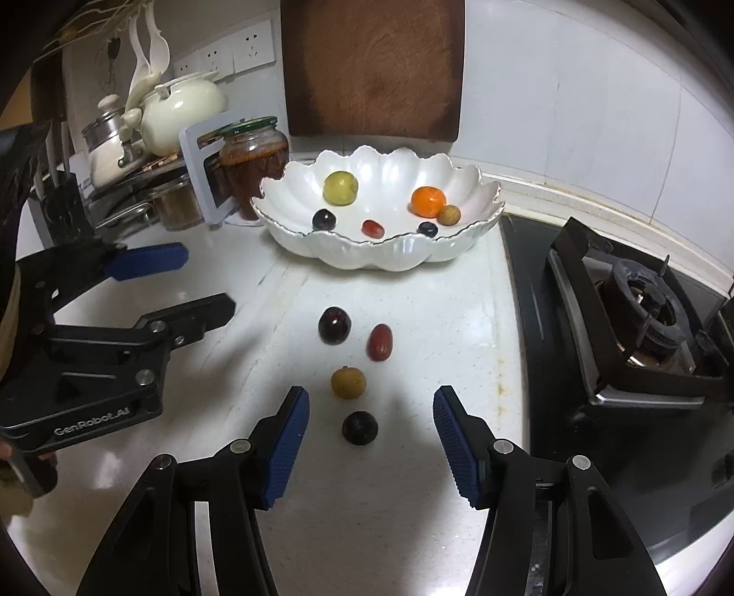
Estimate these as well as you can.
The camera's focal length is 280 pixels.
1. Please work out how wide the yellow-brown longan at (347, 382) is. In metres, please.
0.024 m
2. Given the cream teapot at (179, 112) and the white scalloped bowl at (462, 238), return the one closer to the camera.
the white scalloped bowl
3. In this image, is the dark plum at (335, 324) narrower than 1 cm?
no
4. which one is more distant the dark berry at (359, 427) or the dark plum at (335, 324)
the dark plum
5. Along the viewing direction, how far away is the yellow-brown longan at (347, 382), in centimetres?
17.9 cm
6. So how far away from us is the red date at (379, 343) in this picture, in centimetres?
20.4 cm
